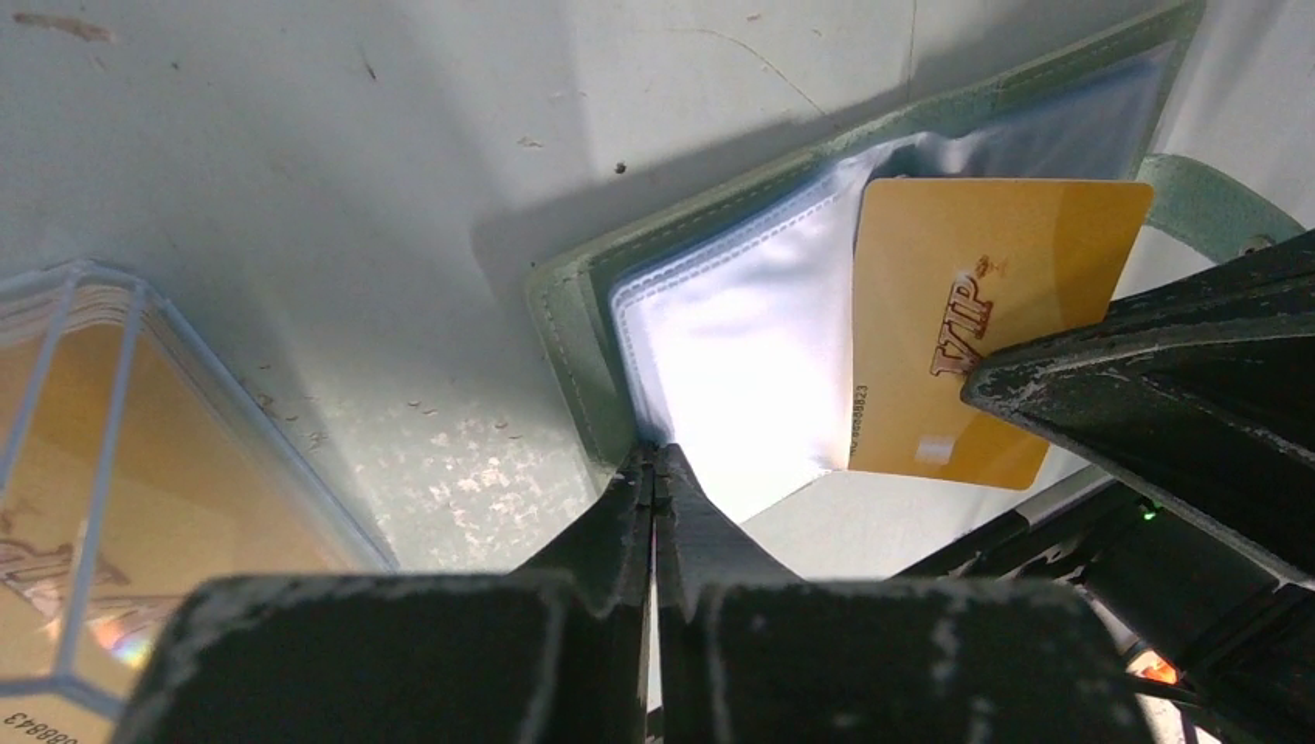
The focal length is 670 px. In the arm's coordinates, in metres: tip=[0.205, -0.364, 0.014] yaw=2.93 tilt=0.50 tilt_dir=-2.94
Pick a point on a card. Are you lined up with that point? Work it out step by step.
Card: pixel (988, 254)
Spot straight below the gripper: (642, 440)
Offset right in the picture ≈ 0.071 m
Offset up in the picture ≈ 0.041 m
Picture right, in the arm's axes = (cos(yaw), sin(yaw)) = (cos(2.93), sin(2.93)) = (-0.978, 0.210)
Picture up, in the arm's axes = (-sin(yaw), cos(yaw)) = (-0.210, -0.978)
Move = offset right × picture right + offset up × picture up = 0.071 × (-0.978, 0.210) + 0.041 × (-0.210, -0.978) = (-0.078, -0.025) m
Target = tip + move = (0.205, -0.364) + (-0.078, -0.025) = (0.127, -0.389) m
Length of the move = √((-0.078)² + (-0.025)²) = 0.082 m
Lined up (within 0.02 m)? 0.082 ≥ 0.02, so no
